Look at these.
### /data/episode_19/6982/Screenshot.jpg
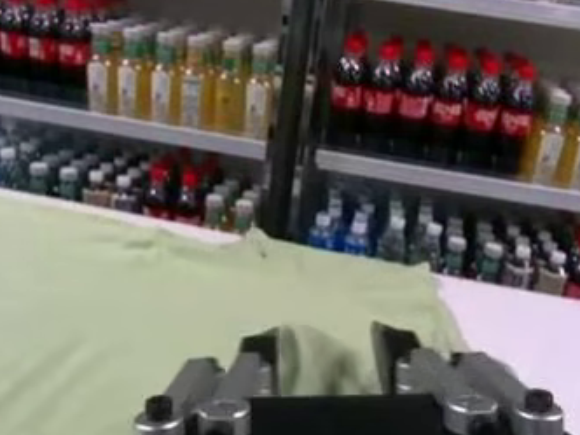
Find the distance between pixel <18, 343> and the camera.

approx. 36 centimetres

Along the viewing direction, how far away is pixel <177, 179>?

approx. 139 centimetres

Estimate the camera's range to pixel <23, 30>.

approx. 131 centimetres

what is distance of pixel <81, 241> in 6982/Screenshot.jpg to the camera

approx. 50 centimetres

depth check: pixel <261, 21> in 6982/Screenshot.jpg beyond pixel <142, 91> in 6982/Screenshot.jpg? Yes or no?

yes

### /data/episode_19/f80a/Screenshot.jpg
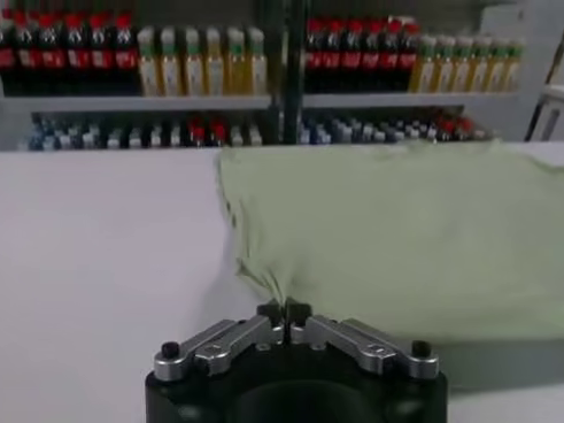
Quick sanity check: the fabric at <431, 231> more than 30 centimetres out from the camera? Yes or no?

yes

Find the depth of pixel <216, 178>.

approx. 54 centimetres

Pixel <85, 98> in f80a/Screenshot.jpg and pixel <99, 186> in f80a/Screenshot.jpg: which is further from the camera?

pixel <85, 98> in f80a/Screenshot.jpg

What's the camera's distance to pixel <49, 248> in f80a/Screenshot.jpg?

approx. 37 centimetres

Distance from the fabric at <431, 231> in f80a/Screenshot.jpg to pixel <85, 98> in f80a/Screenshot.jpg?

approx. 115 centimetres

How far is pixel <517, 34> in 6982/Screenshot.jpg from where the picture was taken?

approx. 140 centimetres

